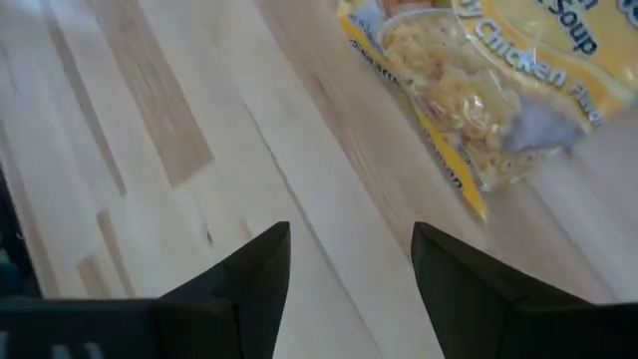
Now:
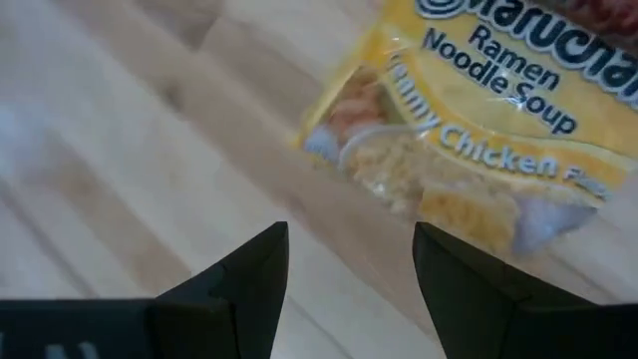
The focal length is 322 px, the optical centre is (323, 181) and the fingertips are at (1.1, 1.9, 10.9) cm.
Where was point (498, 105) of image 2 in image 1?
[537, 11]
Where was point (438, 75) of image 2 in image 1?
out of view
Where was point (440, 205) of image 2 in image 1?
[454, 91]
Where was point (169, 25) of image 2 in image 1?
out of view
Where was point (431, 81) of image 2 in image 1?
out of view
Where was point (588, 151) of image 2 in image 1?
[598, 75]
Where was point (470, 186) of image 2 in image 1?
[486, 78]
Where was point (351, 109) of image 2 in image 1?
out of view
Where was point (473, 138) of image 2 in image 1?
[503, 35]
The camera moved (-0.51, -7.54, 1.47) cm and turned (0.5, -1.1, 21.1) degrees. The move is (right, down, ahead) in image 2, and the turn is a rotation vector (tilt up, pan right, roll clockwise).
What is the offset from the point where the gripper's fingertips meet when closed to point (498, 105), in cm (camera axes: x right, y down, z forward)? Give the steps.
Match in image 1: (537, 11)
Lens distortion: small
Without the rotation = (537, 11) rotated by (-0.5, 1.1, -21.1) degrees = (469, -54)
Parallax in y = -54 − 105 = -159 px
Pixels from centre = -54 − 181 = -235 px
Depth = (focal length × move down − pixels from centre × move ahead) / parallax = (322 × (-7.54) − (-235) × 1.47) / (-159) = (-2427.88 − (-345.45)) / (-159) = -2082.43 / (-159) = 13.1 cm
Right of the camera = (x − centre x) × depth / focal length = (498 − 323) × 13.1 / 322 = 7.1 cm
Down from the camera = (y − centre y) × depth / focal length = (105 − 181) × 13.1 / 322 = -3.1 cm
Offset = (right, down, depth) − fingertips = (7.1, -3.1, 13.1) − (1.1, 1.9, 10.9) = (6.0, -5.0, 2.2) cm
Would closing now pinch that exact spot? no
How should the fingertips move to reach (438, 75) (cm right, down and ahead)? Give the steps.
Match in image 1: out of view, so can't triangulate
Depth ≈ 13.4 cm
Right of the camera = (x − centre x) × depth / focal length = (438 − 323) × 13.4 / 322 = 4.8 cm
Down from the camera = (y − centre y) × depth / focal length = (75 − 181) × 13.4 / 322 = -4.4 cm
Offset = (right, down, depth) − fingertips = (4.8, -4.4, 13.4) − (1.1, 1.9, 10.9) = (3.7, -6.3, 2.5) cm
Would closing now pinch that exact spot? no
